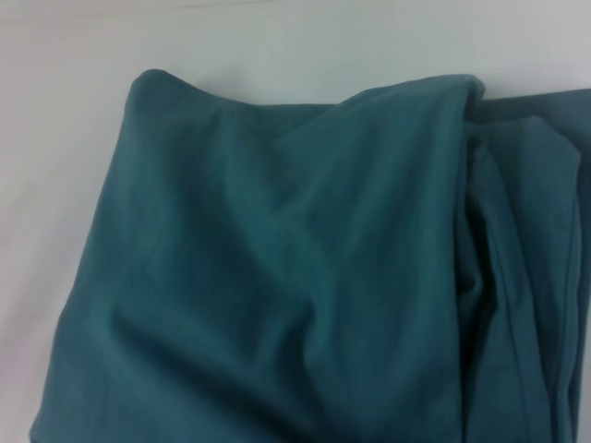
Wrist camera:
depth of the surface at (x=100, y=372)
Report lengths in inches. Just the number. 10.5
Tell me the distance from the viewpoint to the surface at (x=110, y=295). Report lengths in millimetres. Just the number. 270
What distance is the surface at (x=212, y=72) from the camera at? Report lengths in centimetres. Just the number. 38.7
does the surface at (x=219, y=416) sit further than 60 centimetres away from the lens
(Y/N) N
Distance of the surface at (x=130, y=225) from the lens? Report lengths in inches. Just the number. 11.3
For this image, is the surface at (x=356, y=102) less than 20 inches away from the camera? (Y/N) Y
